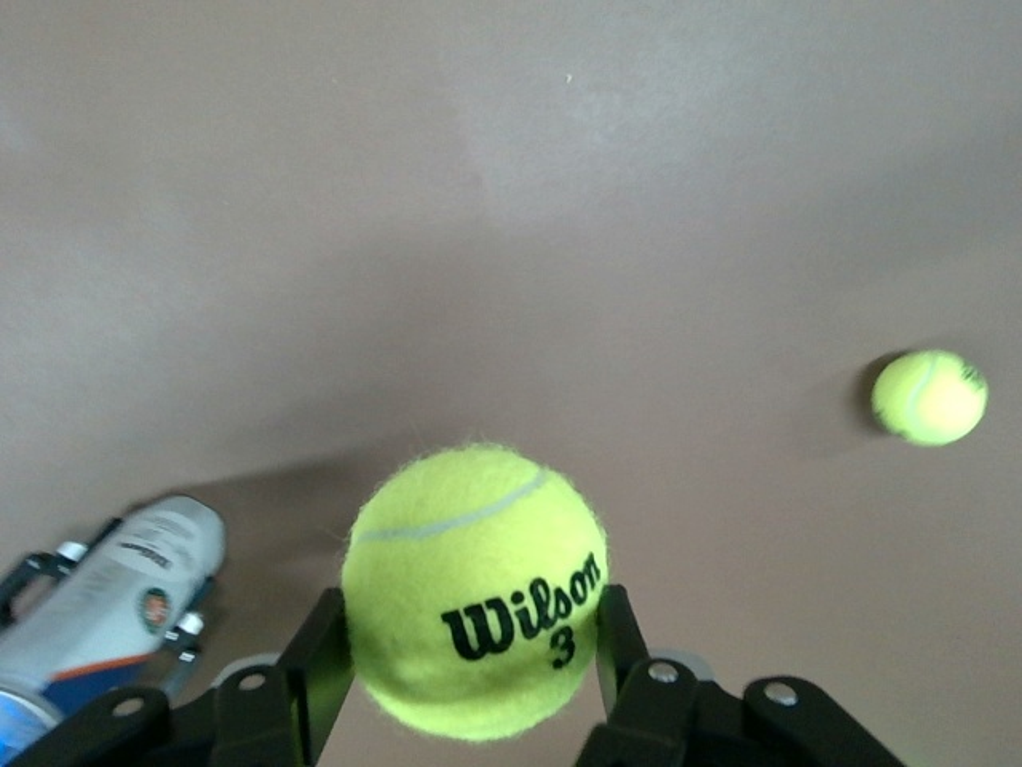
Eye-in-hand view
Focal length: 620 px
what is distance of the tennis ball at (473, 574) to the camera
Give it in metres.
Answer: I'd estimate 0.123 m.
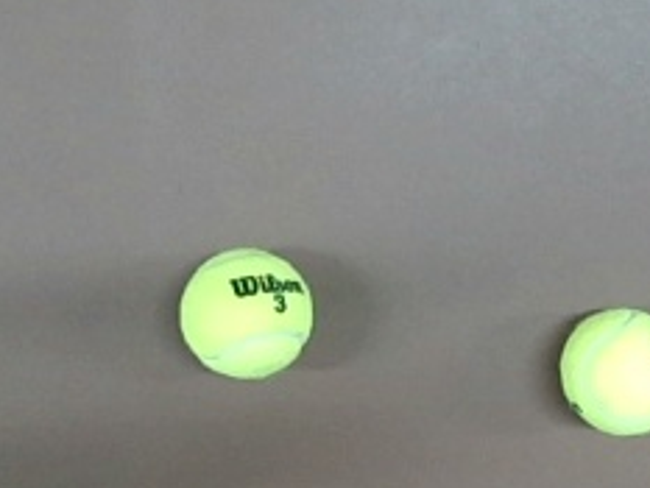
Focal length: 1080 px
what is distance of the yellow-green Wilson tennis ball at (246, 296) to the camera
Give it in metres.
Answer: I'd estimate 0.539 m.
